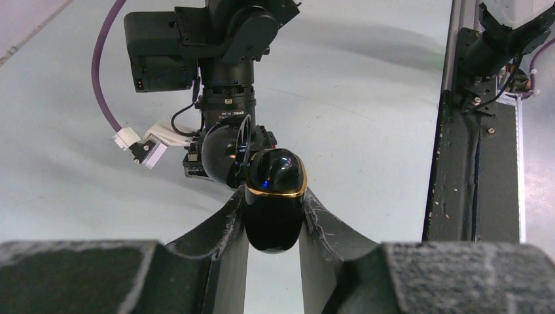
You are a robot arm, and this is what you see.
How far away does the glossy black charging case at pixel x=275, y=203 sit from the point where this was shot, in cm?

~9.6 cm.

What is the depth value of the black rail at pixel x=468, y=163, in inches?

~16.6 in.

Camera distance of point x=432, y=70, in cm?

~50.8 cm.

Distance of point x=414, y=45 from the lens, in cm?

~53.4 cm.

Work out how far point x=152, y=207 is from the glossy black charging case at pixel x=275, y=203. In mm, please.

~326 mm.

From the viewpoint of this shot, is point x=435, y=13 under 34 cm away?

No.

